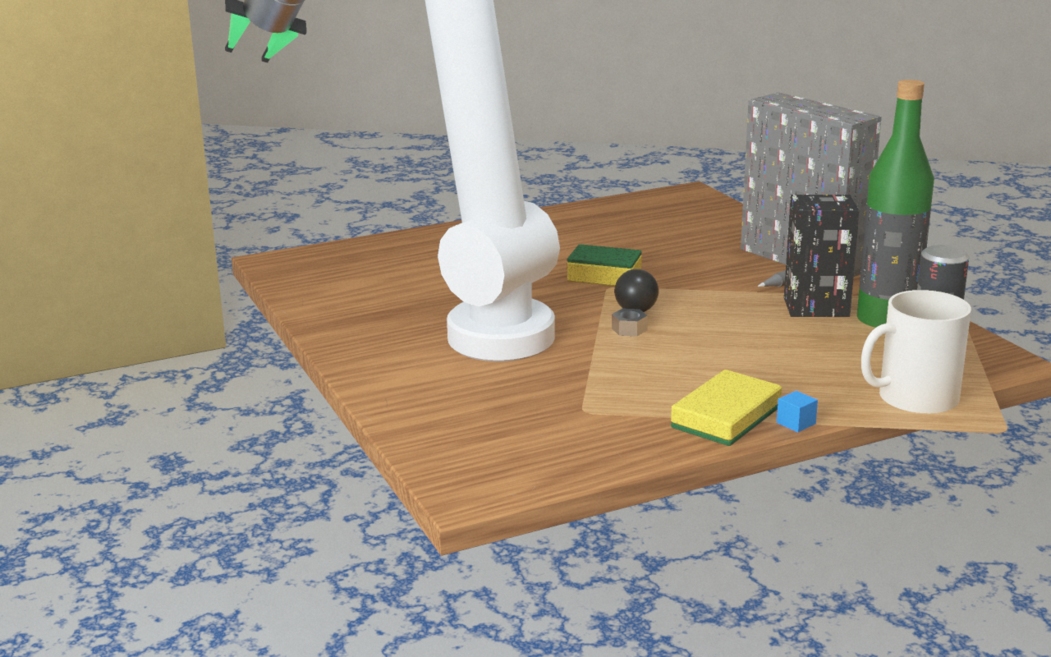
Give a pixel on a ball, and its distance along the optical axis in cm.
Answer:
[636,290], 173.0 cm

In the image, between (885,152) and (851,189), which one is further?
(851,189)

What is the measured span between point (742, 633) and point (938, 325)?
110.4cm

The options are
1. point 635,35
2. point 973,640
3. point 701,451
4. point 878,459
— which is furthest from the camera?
point 635,35

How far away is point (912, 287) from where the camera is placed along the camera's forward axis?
1.69m

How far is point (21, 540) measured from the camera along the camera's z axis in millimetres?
2728

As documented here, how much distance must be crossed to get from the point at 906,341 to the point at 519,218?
46.1cm

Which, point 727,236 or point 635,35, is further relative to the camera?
point 635,35

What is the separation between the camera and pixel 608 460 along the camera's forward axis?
1416 mm

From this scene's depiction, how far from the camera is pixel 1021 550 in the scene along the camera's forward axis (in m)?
2.65

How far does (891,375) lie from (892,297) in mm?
86

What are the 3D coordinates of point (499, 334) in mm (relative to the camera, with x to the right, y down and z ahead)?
(-31, 7, 1624)

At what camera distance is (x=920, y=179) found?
1633 millimetres

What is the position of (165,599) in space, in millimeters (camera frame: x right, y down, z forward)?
(-664, 499, 2539)

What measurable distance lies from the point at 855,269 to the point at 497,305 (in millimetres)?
537

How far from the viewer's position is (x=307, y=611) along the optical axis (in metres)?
2.50

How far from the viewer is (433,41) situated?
1.56 meters

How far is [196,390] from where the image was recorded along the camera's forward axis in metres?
3.33
